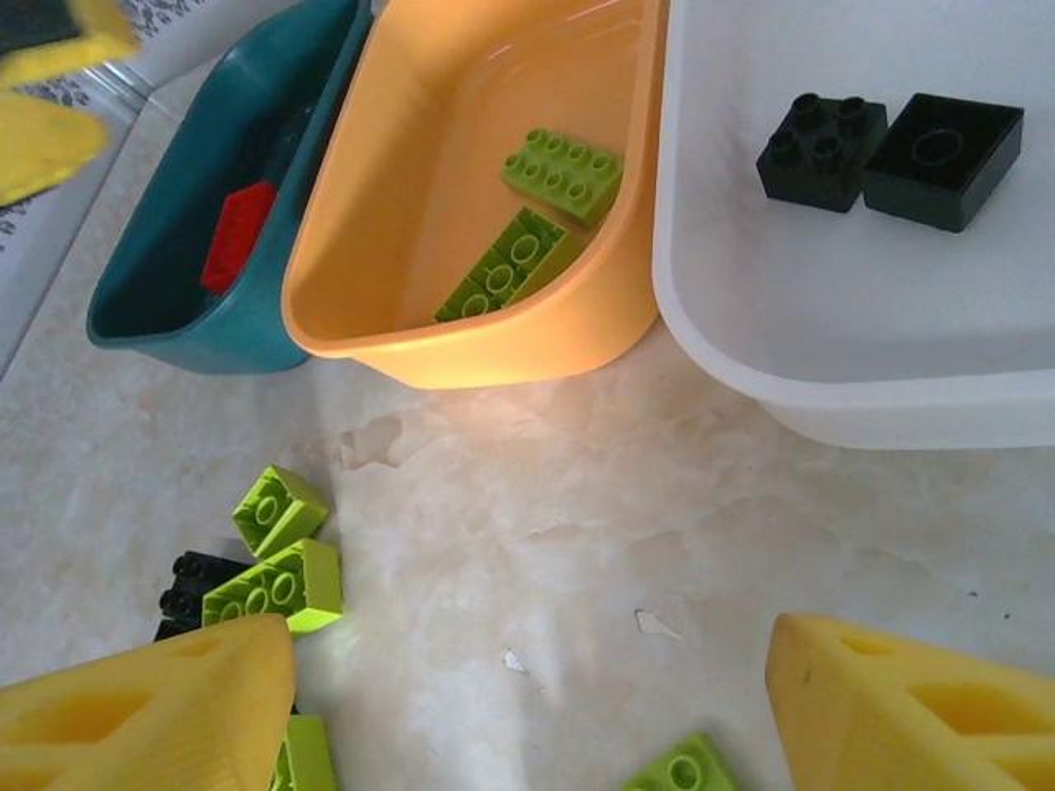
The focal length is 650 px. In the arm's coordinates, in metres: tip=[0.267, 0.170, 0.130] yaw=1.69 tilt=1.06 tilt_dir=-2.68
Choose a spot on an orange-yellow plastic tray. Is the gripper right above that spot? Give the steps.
Orange-yellow plastic tray: pixel (459, 74)
Spot straight below the gripper: (749, 703)
Offset right in the picture ≈ -0.101 m
Offset up in the picture ≈ 0.332 m
Picture right, in the arm's axes = (cos(yaw), sin(yaw)) = (cos(1.69), sin(1.69)) = (-0.119, 0.993)
Picture up, in the arm's axes = (-sin(yaw), cos(yaw)) = (-0.993, -0.119)
Move = offset right × picture right + offset up × picture up = -0.101 × (-0.119, 0.993) + 0.332 × (-0.993, -0.119) = (-0.318, -0.140) m
New position = tip + move = (0.267, 0.170) + (-0.318, -0.140) = (-0.051, 0.030) m
Length of the move = √((-0.318)² + (-0.140)²) = 0.347 m
Lined up (within 0.02 m)? 0.347 ≥ 0.02, so no
